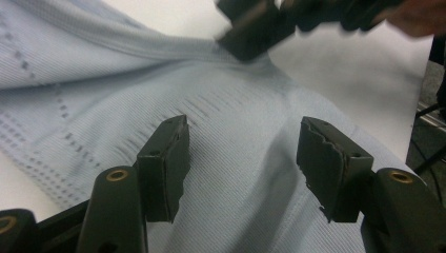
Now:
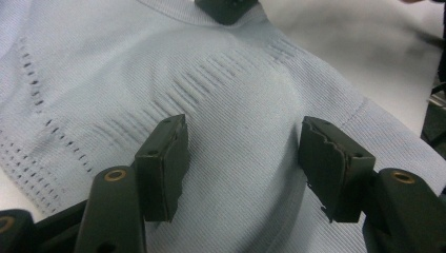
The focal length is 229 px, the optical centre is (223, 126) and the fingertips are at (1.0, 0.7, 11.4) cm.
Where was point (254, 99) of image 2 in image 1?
[257, 118]
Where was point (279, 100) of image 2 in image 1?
[279, 120]
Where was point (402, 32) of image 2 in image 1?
[392, 70]
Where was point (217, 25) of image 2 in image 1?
[227, 62]
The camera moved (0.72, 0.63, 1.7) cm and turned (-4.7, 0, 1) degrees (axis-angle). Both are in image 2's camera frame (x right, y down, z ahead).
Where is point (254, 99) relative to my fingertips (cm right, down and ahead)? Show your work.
In image 1: (257, 118)
Lens distortion: small
Corrected for the turn = (257, 118) rotated by (4.7, 0, -1) degrees = (257, 98)
Disparity in x = 257 − 254 = 3 px, too small to triangulate
Depth ≈ 10.9 cm
Right of the camera = (x − centre x) × depth / focal length = (254 − 223) × 10.9 / 229 = 1.5 cm
Down from the camera = (y − centre y) × depth / focal length = (99 − 126) × 10.9 / 229 = -1.3 cm
Offset = (right, down, depth) − fingertips = (1.5, -1.3, 10.9) − (1.0, 0.7, 11.4) = (0.5, -2.0, -0.5) cm
Between the fingers? no
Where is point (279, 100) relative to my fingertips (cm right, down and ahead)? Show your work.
In image 1: (279, 120)
Lens distortion: small
Corrected for the turn = (279, 120) rotated by (4.7, 0, -1) degrees = (279, 100)
Disparity in x = 279 − 279 = 0 px, too small to triangulate
Depth ≈ 11.2 cm
Right of the camera = (x − centre x) × depth / focal length = (279 − 223) × 11.2 / 229 = 2.7 cm
Down from the camera = (y − centre y) × depth / focal length = (100 − 126) × 11.2 / 229 = -1.3 cm
Offset = (right, down, depth) − fingertips = (2.7, -1.3, 11.2) − (1.0, 0.7, 11.4) = (1.7, -2.0, -0.2) cm
Between the fingers? no
